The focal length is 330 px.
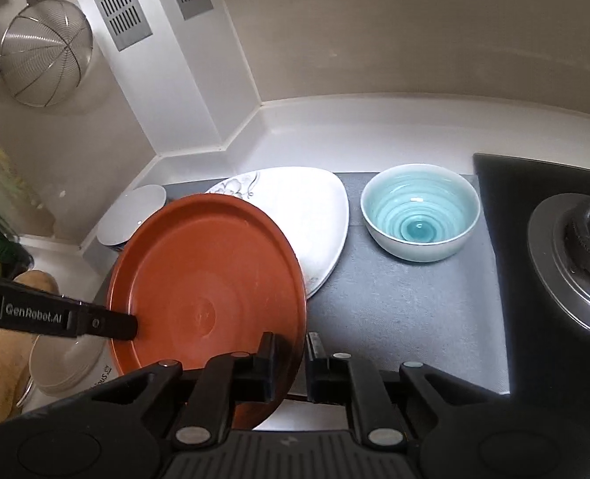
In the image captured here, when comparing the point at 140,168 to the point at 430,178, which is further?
the point at 140,168

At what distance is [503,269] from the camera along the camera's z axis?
0.279m

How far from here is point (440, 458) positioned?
0.045 m

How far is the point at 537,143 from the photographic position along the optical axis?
39.5cm

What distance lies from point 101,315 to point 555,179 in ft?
1.681

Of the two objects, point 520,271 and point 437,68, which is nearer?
point 520,271

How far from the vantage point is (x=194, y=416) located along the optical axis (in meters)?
0.060

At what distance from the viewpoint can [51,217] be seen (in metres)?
0.380

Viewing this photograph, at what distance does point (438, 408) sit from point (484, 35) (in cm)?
50.5

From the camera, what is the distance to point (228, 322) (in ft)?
0.544

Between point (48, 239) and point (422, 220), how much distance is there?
562mm

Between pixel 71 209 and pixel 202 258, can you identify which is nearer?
pixel 202 258

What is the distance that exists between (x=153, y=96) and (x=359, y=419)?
0.531 meters

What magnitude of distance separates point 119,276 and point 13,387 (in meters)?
0.384

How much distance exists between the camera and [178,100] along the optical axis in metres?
0.453

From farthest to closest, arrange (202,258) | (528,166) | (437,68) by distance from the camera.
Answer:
(437,68), (528,166), (202,258)

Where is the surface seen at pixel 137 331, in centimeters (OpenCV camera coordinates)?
(-9.7, 5.6, 18.3)

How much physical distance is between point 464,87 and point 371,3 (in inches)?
7.44

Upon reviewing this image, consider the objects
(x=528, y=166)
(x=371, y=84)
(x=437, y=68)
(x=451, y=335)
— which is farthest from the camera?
(x=371, y=84)

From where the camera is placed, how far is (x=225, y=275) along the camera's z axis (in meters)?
0.171

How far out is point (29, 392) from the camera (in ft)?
1.037

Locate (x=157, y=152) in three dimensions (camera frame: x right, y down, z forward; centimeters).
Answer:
(-24.6, -16.0, 54.9)

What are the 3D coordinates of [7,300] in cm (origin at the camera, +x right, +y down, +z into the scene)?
(-12.2, 2.3, 9.9)
